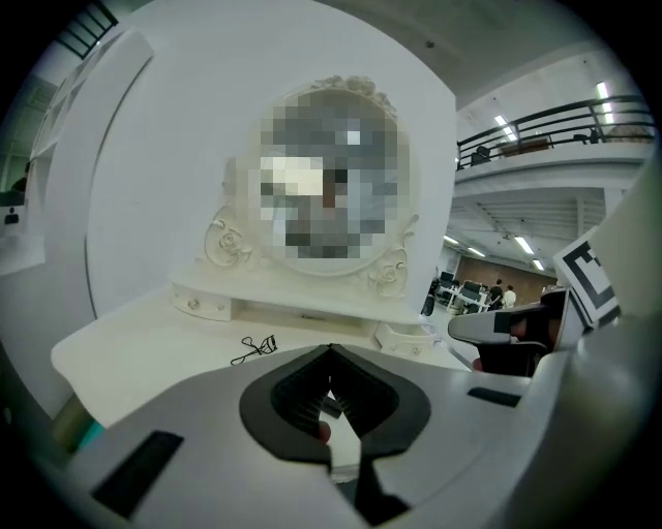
How much distance separates the camera from point (x=276, y=286) in inches? No need to be exact. Number only.

17

Are the camera and point (x=300, y=226) separated by more than 40 inches?

No

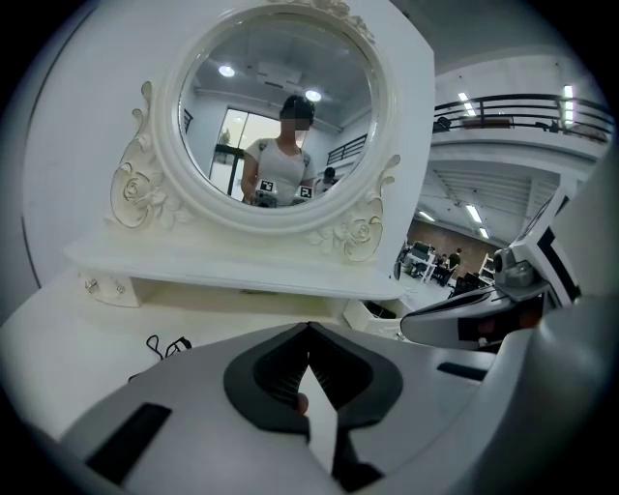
How much distance separates the camera from point (x=244, y=363) in inches? No need to be exact. Number only.

2

Are the camera and point (x=241, y=261) separated by more than 20 inches?

No

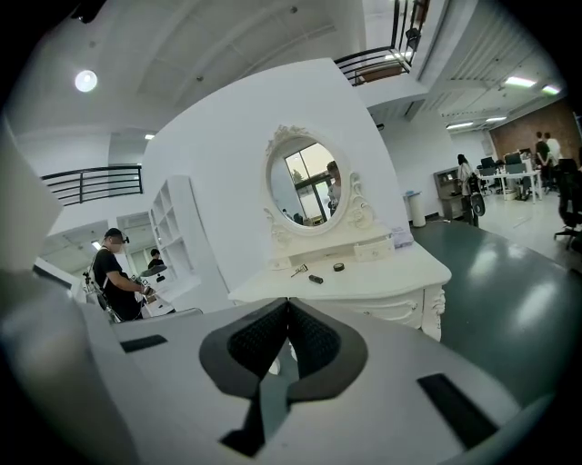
How much distance separates the camera from point (x=361, y=250) in inches? No need to be exact. Number only.

22

Are the camera and point (x=237, y=186) separated by more than 82 inches?

No

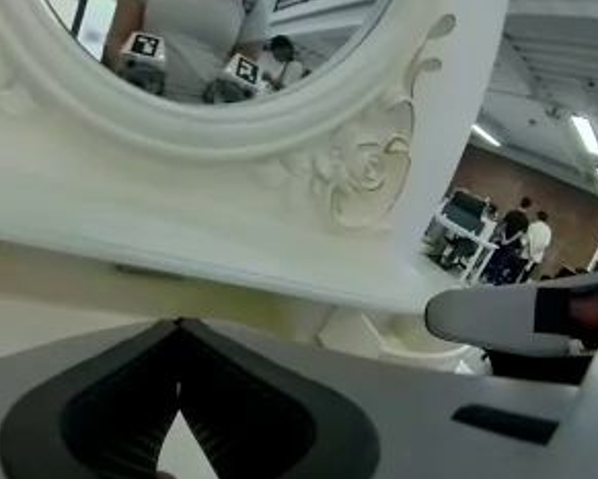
How much distance separates the camera from point (x=403, y=241) in inches? No need to be exact. Number only.

23

Are the camera and point (x=292, y=231) separated by more than 25 inches?

No

